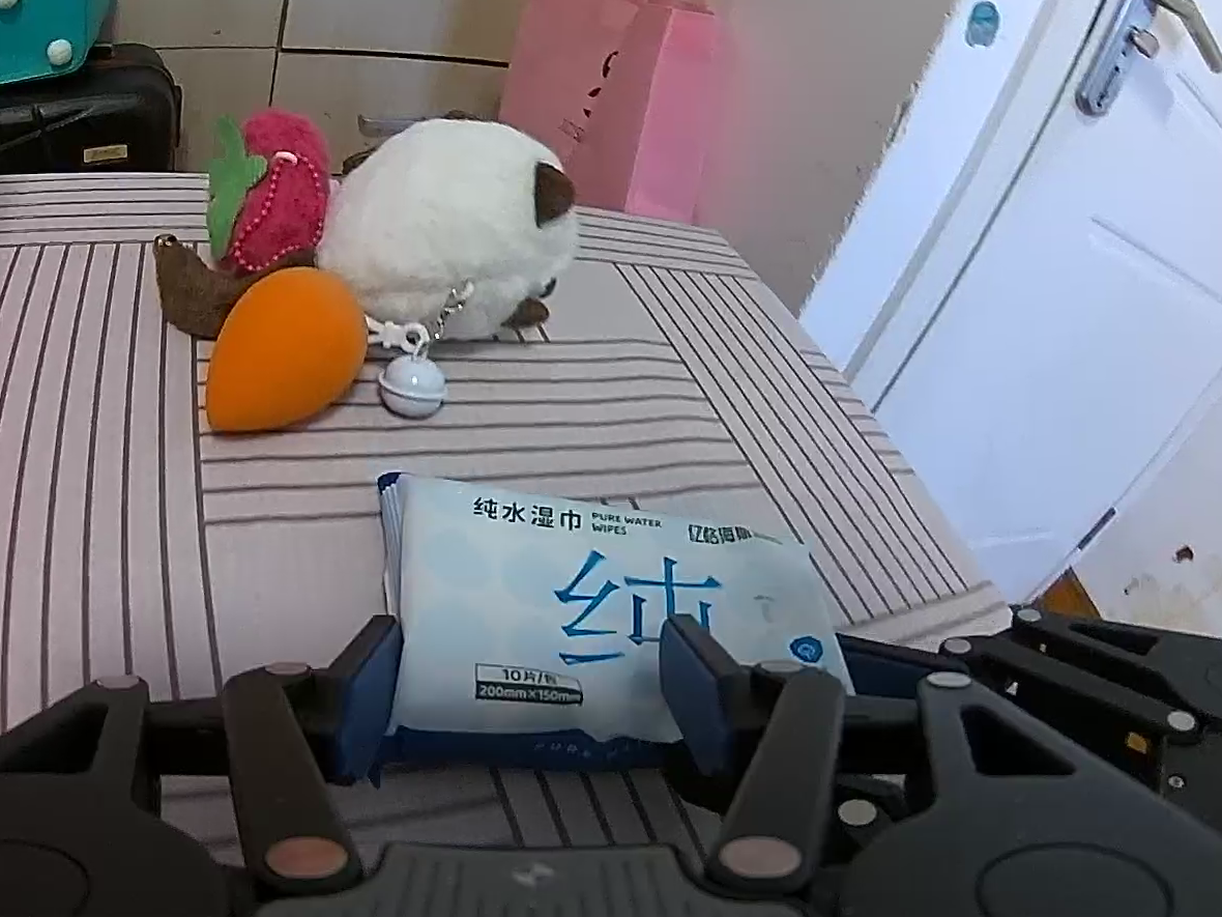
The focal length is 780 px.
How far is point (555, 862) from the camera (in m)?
0.058
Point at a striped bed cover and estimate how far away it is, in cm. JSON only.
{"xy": [53, 457], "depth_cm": 18.2}
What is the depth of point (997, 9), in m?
0.409
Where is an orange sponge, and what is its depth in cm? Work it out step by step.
Location: (286, 353)
Opposite edges: (279, 270), (290, 427)
Size in the image = sqrt((290 - 279)^2 + (427 - 270)^2) = 157 px
Physical size ≈ 4.4 cm
Distance = focal length * physical size / size in the image = 780 * 4.4 / 157 = 21.9 cm
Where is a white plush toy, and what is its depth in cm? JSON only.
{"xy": [452, 229], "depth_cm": 22.0}
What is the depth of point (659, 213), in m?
0.685
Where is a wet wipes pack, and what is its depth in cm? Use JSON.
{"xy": [602, 612], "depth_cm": 17.0}
